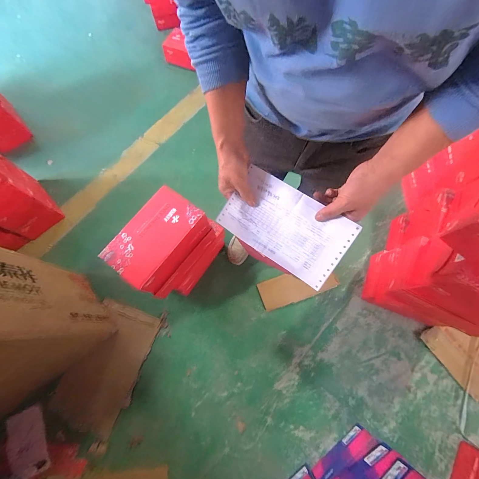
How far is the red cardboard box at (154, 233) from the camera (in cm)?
83.5
